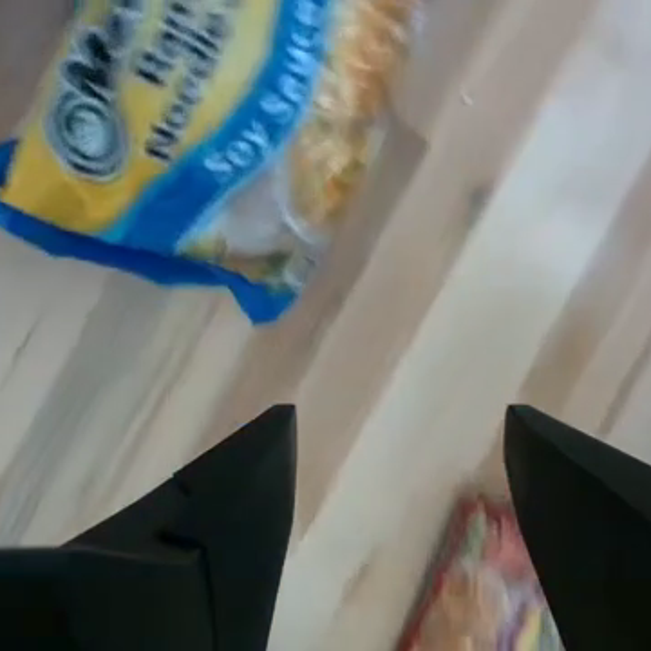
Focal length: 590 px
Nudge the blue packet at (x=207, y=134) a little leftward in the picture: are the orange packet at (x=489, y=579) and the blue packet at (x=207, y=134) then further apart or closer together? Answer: further apart
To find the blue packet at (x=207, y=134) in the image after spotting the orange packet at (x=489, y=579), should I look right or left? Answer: left
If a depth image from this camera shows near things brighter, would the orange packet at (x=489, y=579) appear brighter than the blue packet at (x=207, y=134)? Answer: no
